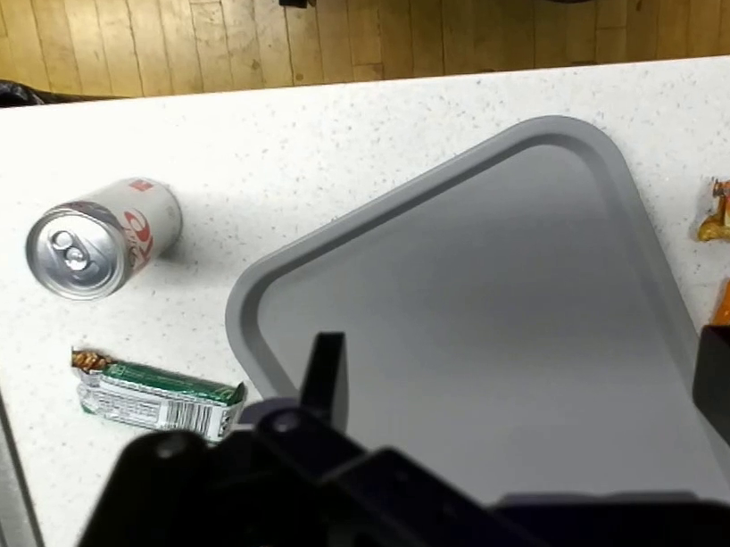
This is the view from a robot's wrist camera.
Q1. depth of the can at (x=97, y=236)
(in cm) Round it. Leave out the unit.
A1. 36

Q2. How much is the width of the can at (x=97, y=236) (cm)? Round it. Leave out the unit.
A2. 5

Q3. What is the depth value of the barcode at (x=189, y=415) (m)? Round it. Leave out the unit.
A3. 0.48

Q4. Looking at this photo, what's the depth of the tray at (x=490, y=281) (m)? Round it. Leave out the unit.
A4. 0.48

